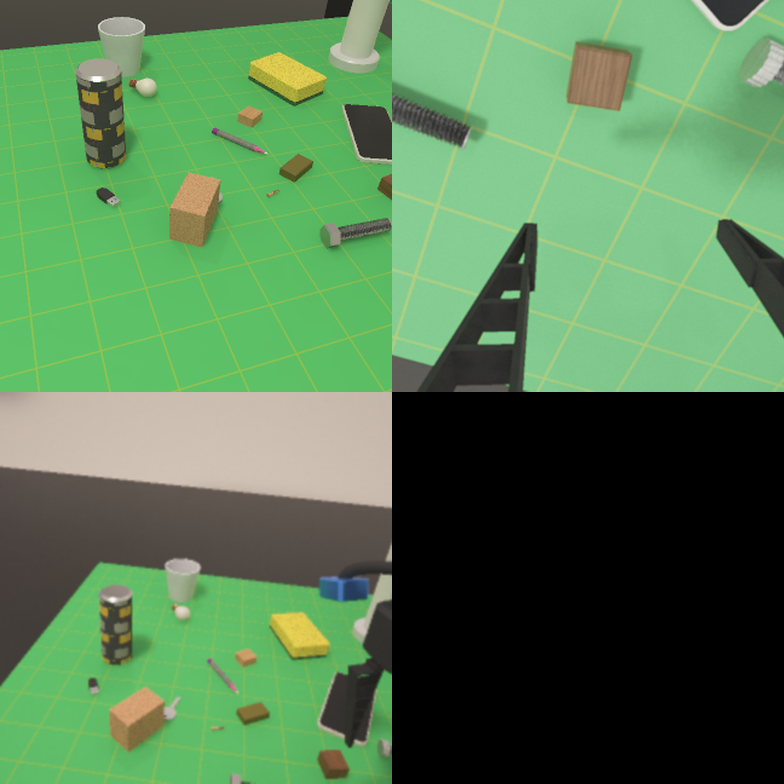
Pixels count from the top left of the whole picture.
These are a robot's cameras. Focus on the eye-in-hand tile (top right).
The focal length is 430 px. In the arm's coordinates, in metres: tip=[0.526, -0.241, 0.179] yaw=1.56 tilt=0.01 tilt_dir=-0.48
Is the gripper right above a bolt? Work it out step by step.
Bolt: pixel (771, 66)
Going straight down, the gripper lands at: (599, 139)
Gap right in the image ≈ 0.082 m
Gap up in the image ≈ 0.045 m
Image right, in the arm's axes = (cos(yaw), sin(yaw)) = (cos(1.56), sin(1.56)) = (0.011, 1.000)
Image up, in the arm's axes = (-sin(yaw), cos(yaw)) = (-1.000, 0.011)
Move = gap right × image right + gap up × image up = 0.082 × (0.011, 1.000) + 0.045 × (-1.000, 0.011) = (-0.044, 0.082) m
Target = tip + move = (0.526, -0.241) + (-0.044, 0.082) = (0.482, -0.159) m
Length of the move = √((-0.044)² + 0.082²) = 0.093 m
Lined up (within 0.02 m)? 0.093 ≥ 0.02, so no
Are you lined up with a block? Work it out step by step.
Block: pixel (597, 76)
Going straight down, the gripper lands at: (599, 139)
Gap right in the image ≈ -0.004 m
Gap up in the image ≈ 0.041 m
Image right, in the arm's axes = (cos(yaw), sin(yaw)) = (cos(1.56), sin(1.56)) = (0.011, 1.000)
Image up, in the arm's axes = (-sin(yaw), cos(yaw)) = (-1.000, 0.011)
Move = gap right × image right + gap up × image up = -0.004 × (0.011, 1.000) + 0.041 × (-1.000, 0.011) = (-0.041, -0.004) m
Target = tip + move = (0.526, -0.241) + (-0.041, -0.004) = (0.485, -0.245) m
Length of the move = √((-0.041)² + (-0.004)²) = 0.041 m
Lined up (within 0.02 m)? 0.041 ≥ 0.02, so no
